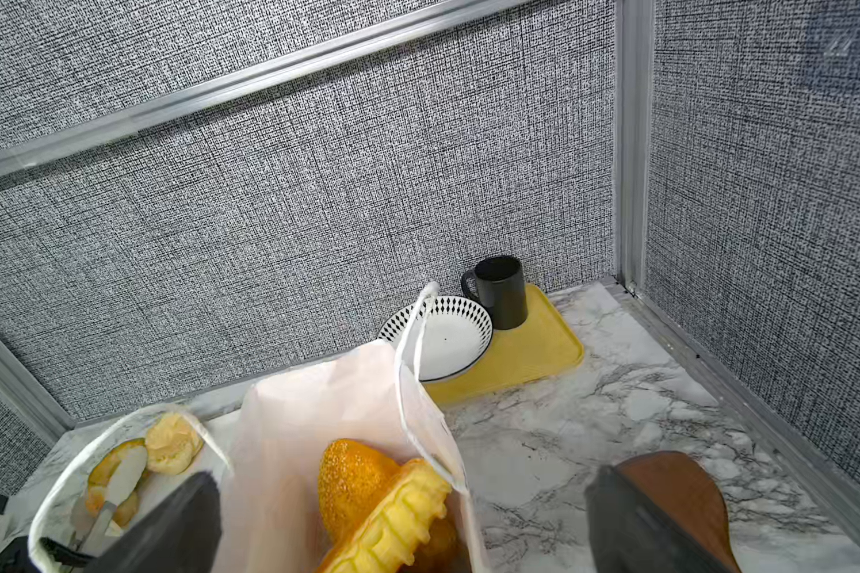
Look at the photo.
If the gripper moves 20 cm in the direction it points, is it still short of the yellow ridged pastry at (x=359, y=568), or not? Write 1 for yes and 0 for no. 0
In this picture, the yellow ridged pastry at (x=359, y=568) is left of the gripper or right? left
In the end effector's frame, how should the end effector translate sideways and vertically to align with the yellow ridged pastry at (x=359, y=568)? left by 2.9 cm, then down by 18.8 cm
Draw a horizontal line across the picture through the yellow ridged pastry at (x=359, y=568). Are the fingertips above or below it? above
